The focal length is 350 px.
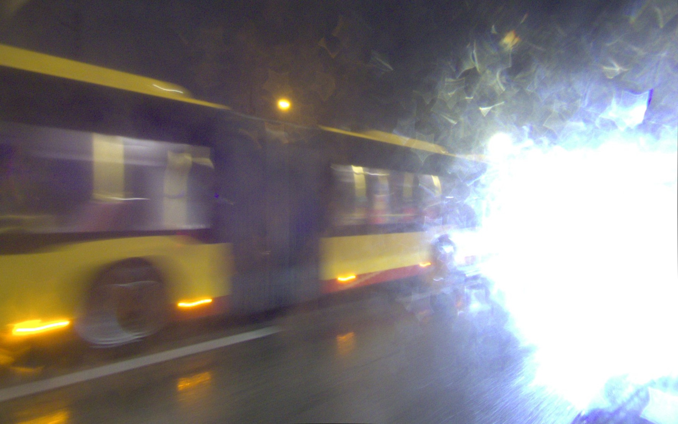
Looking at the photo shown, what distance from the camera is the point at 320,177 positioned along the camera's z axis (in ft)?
17.8

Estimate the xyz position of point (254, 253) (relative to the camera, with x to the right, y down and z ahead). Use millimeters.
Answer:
(-1069, 588, 4675)

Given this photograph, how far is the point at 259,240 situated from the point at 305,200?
3.10 feet

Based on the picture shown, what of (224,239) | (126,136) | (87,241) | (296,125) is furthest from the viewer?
(296,125)

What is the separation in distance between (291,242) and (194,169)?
1.66 meters

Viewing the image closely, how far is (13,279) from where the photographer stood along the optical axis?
3113mm

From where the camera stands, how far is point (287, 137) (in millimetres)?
5050

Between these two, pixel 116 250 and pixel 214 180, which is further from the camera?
pixel 214 180

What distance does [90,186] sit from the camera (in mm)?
3509

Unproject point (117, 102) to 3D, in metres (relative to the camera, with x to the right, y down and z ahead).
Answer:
(-2.25, -1.04, 3.63)

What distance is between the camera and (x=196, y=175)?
4.13 metres

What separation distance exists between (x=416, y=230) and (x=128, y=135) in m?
5.11

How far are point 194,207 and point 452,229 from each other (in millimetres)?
5719

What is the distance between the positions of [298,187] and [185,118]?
69.3 inches

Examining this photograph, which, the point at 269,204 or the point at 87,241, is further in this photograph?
the point at 269,204

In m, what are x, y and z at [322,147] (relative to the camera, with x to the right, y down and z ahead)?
(-0.18, -0.91, 5.44)

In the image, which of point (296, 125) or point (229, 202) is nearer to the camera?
point (229, 202)

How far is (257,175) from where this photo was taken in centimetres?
470

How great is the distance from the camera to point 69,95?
11.3 ft

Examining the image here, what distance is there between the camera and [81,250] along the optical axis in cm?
343

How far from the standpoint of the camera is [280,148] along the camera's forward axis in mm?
4971

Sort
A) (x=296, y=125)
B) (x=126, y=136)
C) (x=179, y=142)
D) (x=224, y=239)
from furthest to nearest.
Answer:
(x=296, y=125)
(x=224, y=239)
(x=179, y=142)
(x=126, y=136)

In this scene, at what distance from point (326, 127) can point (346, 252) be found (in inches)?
76.4
